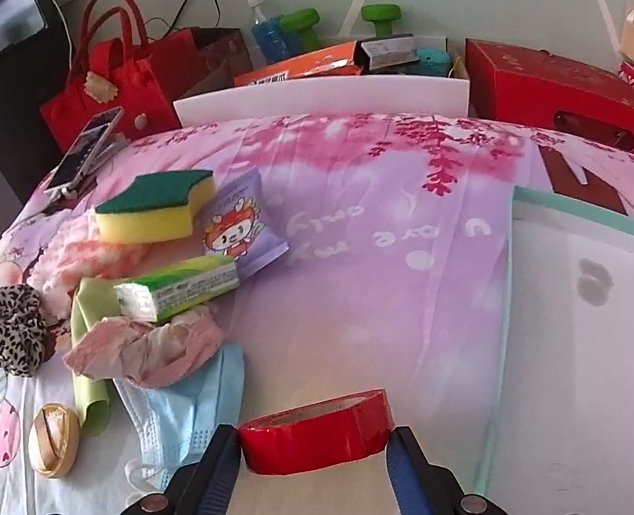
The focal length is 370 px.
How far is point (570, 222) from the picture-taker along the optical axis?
23.3 cm

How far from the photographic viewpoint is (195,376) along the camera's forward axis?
168 millimetres

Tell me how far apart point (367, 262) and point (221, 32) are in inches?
24.34

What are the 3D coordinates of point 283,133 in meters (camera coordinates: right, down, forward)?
(-0.037, -0.142, 0.397)

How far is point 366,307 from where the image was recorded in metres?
0.21

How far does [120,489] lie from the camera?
0.15 metres

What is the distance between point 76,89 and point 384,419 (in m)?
0.69

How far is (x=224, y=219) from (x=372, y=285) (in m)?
0.12

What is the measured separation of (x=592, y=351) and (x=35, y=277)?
0.46 m

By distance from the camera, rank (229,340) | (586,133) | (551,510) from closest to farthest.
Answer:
(551,510)
(229,340)
(586,133)

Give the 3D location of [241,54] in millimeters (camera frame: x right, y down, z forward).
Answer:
(-150, -436, 673)

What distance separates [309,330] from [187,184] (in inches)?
5.99

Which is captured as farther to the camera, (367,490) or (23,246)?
(23,246)

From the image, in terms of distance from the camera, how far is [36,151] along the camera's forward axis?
54.5 cm

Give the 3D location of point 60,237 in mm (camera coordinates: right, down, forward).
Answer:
(-274, -37, 327)

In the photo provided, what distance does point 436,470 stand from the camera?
80 mm

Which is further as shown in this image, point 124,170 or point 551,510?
point 124,170

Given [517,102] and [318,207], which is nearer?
[318,207]

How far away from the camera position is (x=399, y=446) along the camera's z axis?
9.5 centimetres

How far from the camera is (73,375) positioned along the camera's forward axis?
0.622 feet

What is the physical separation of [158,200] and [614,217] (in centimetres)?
33.9

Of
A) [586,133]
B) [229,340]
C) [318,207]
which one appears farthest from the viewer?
[586,133]

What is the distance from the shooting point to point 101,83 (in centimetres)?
48.6
